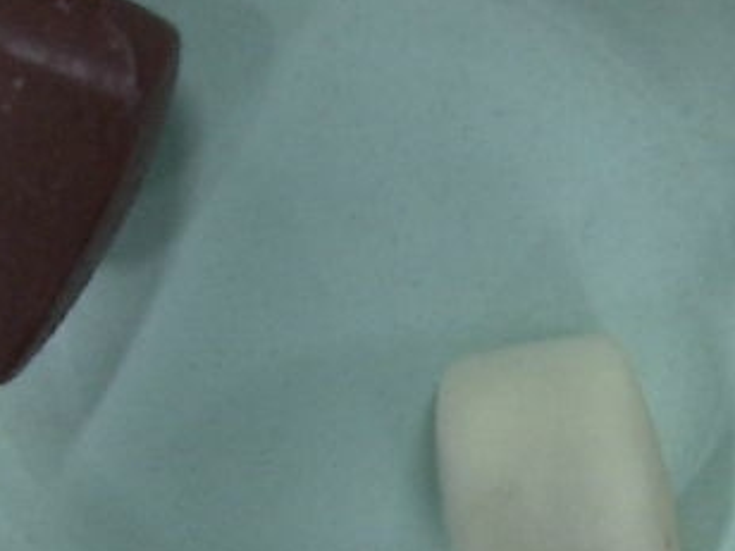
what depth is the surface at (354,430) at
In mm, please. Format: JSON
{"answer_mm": 210}

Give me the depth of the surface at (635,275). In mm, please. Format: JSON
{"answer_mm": 192}

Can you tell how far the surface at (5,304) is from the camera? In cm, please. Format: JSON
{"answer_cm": 16.3}

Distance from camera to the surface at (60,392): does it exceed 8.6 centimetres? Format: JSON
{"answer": true}

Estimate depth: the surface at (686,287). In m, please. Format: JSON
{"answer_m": 0.191}

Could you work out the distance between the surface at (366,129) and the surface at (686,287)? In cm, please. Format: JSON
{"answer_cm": 6.3}

